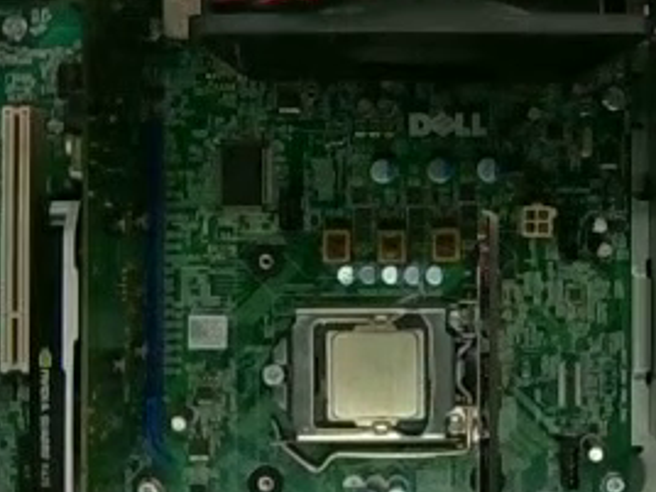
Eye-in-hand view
- At a 0.023 m opening, is the CPU socket at x=373, y=380 too wide for the gripper fingers?
- yes
- Moving the motherboard at x=236, y=319 toward the CPU socket at x=373, y=380: is that a move to the left or to the right in this view?
- right
